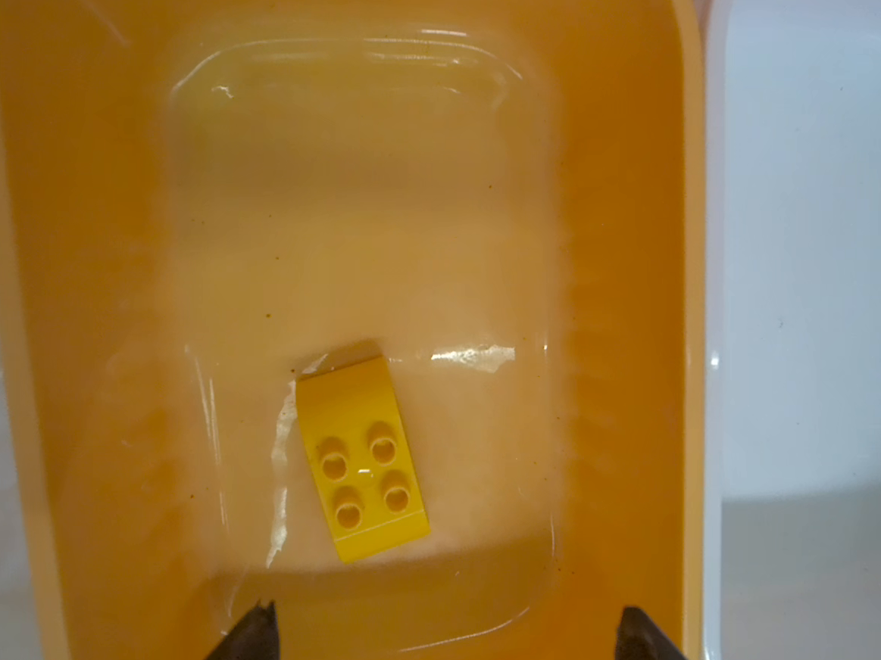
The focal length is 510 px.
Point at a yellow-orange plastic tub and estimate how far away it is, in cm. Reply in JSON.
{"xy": [338, 125], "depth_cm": 17.3}
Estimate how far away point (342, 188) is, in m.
0.18
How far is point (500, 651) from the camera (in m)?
0.20
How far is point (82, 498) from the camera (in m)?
0.12
